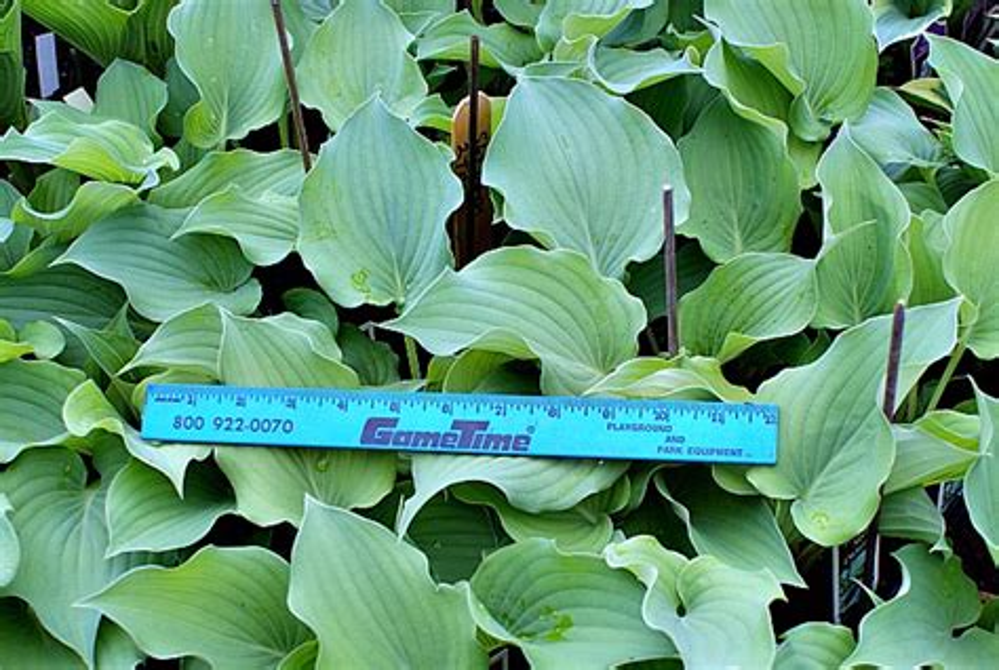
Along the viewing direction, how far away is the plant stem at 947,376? It's roughly 101.3 centimeters from the lens.
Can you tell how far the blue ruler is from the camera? The camera is 96.0 centimeters from the blue ruler.
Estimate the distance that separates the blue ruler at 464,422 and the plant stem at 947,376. That's roughly 25.2 centimeters.
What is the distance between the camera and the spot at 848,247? Roughly 102.1 centimeters from the viewpoint.
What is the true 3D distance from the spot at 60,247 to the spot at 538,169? Just about 26.4 centimeters.
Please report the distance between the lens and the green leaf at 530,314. It's 98.3 centimeters away.
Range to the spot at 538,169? Around 103.8 centimeters.
